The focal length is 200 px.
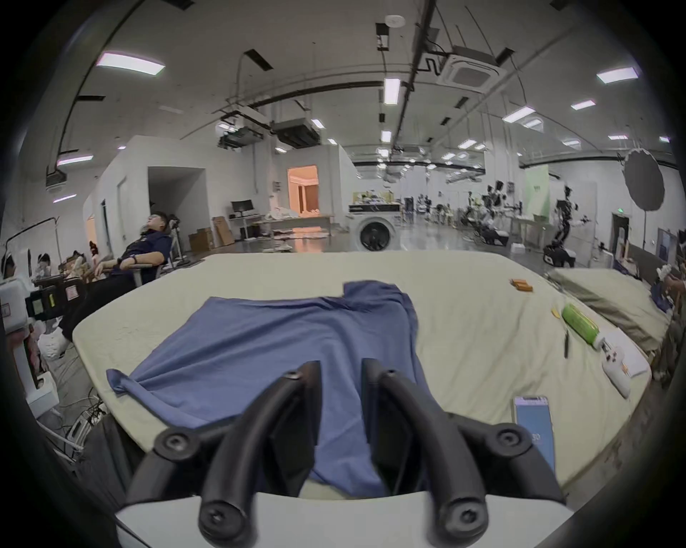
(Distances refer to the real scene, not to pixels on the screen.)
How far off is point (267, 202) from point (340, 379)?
7.265 m

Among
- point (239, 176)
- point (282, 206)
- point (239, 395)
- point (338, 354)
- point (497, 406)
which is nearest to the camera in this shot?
point (497, 406)

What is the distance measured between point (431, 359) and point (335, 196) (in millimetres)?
7192

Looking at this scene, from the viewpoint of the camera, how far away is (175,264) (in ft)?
11.806

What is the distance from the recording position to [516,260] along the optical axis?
2.845 metres

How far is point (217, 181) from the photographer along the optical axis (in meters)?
4.930

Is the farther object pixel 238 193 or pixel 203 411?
pixel 238 193

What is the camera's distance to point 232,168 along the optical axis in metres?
5.433

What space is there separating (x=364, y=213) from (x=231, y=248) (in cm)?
422.8

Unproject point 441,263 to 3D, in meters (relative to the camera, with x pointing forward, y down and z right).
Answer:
(0.873, -0.050, 0.455)

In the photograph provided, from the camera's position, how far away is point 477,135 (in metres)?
5.732

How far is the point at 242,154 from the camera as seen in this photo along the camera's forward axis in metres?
5.755

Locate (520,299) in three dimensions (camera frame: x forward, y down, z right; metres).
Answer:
(0.496, 0.082, 0.579)

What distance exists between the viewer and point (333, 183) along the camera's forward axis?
6744 mm

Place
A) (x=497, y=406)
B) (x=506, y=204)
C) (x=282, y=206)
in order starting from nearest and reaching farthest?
(x=497, y=406) → (x=506, y=204) → (x=282, y=206)

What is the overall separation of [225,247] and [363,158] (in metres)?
6.862

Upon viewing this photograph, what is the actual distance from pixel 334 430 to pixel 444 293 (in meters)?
0.522

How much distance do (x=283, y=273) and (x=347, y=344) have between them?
1.795ft

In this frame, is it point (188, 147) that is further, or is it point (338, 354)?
point (188, 147)

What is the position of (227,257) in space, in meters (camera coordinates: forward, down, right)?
(1.200, -0.111, -0.760)

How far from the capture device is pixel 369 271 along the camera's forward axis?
2.684ft

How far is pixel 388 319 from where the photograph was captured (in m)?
0.459

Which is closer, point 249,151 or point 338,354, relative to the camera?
point 338,354
